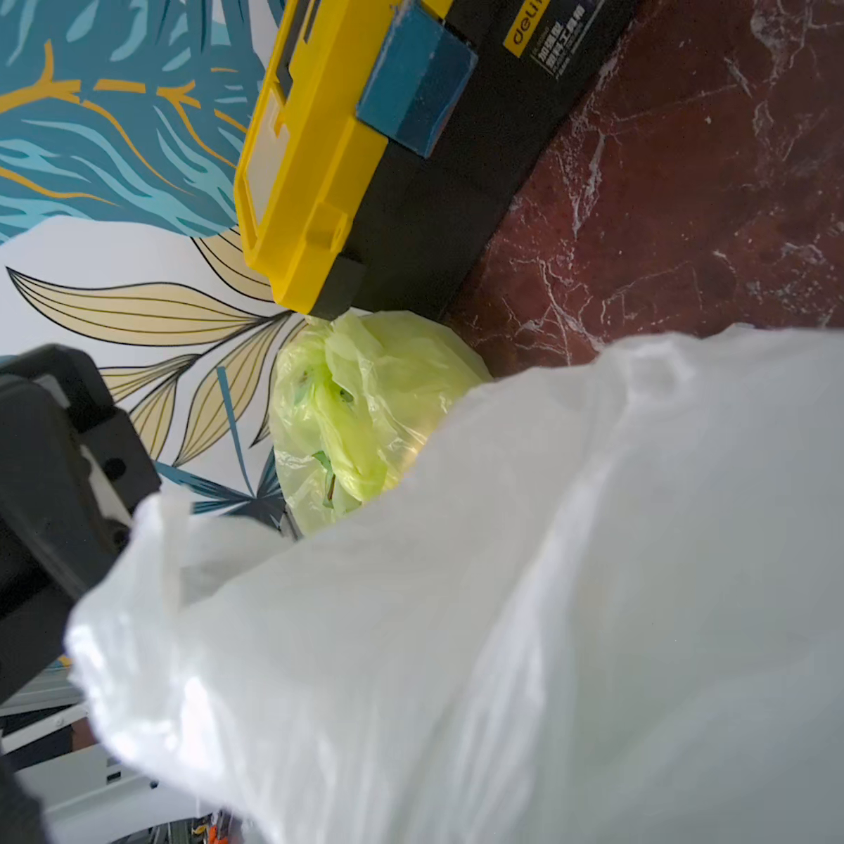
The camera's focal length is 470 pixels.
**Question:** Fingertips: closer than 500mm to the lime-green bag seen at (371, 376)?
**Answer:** yes

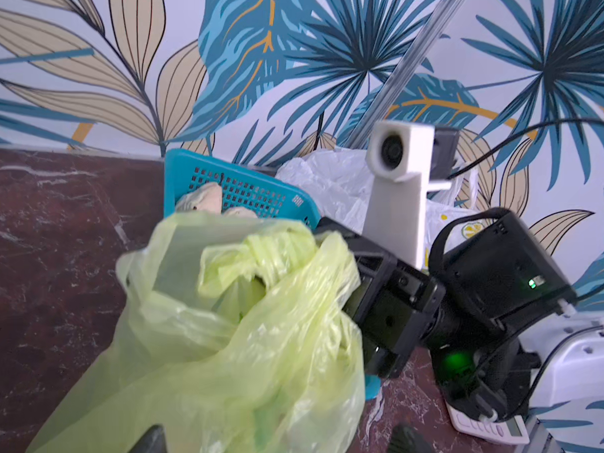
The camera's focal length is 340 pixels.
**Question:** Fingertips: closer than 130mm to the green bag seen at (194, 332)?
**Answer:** yes

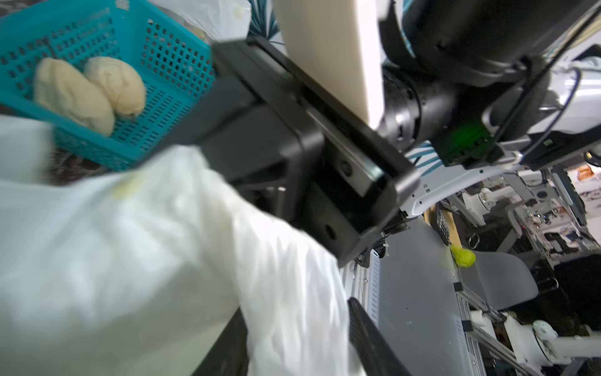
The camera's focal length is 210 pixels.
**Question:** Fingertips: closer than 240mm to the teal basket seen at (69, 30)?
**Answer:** no

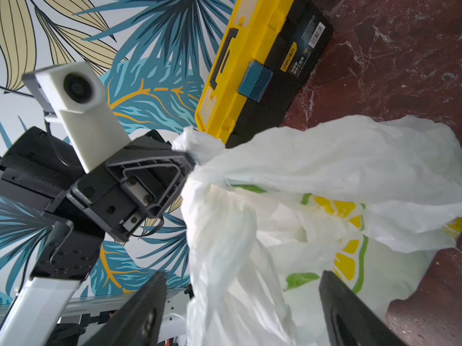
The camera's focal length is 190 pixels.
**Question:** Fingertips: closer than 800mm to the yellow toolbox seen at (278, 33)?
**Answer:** yes

